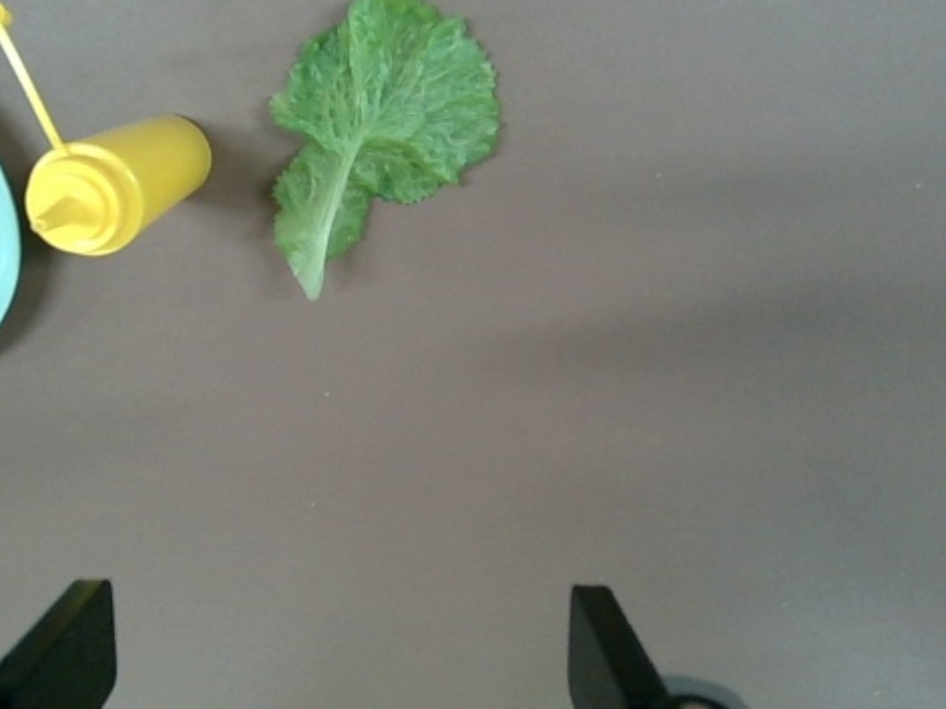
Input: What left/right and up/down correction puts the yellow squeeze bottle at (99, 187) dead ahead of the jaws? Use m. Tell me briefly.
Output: It needs 0.108 m to the left and 0.095 m up.
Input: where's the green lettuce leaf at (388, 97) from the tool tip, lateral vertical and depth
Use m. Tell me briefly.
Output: The fingertips need to go 0.007 m to the right, 0.150 m up and 0.278 m forward.
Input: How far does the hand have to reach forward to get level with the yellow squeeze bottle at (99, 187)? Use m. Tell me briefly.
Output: Estimated 0.159 m.
